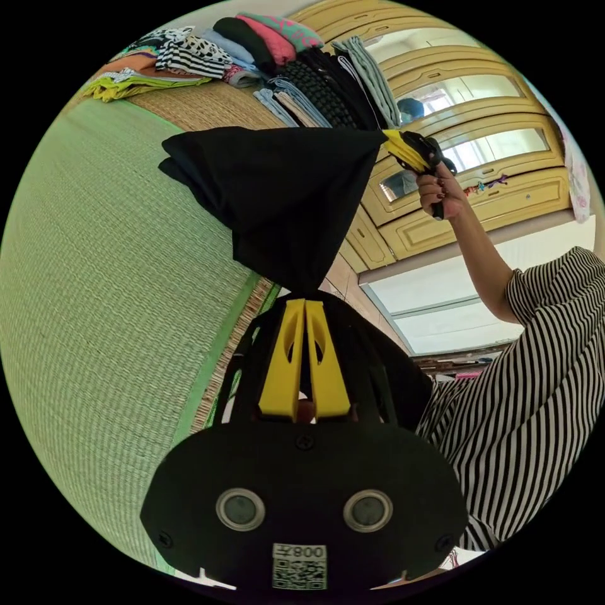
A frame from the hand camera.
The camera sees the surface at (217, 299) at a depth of 19.2 centimetres.
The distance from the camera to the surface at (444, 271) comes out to 108.3 centimetres.
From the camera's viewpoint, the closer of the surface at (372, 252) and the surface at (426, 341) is the surface at (372, 252).
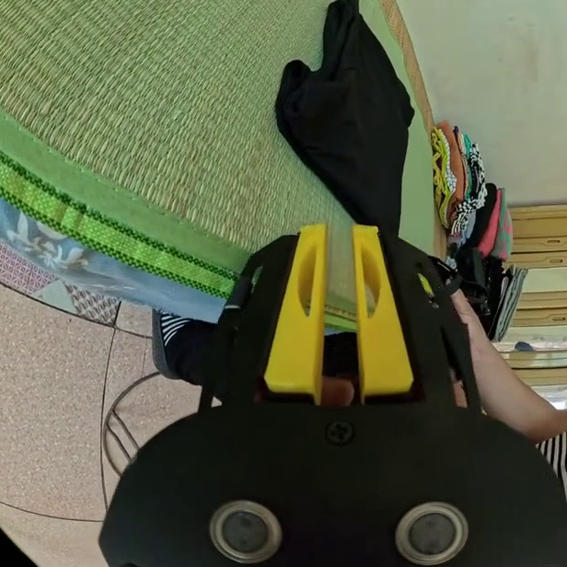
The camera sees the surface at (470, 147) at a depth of 78.6 centimetres.
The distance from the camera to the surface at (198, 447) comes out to 5.5 centimetres.
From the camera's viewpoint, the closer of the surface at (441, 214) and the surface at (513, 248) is the surface at (441, 214).
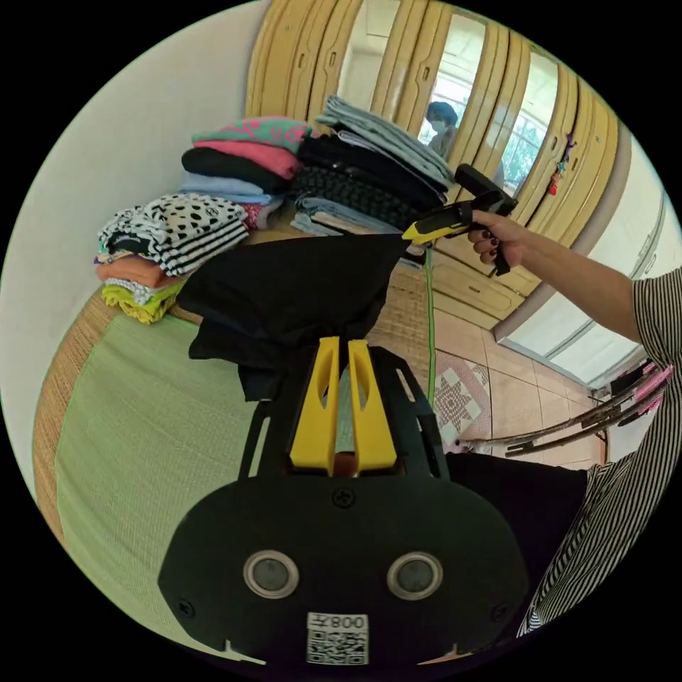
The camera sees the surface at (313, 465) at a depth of 6.1 centimetres.
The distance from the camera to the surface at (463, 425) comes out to 90.7 centimetres.
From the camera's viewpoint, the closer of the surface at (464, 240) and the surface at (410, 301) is the surface at (410, 301).
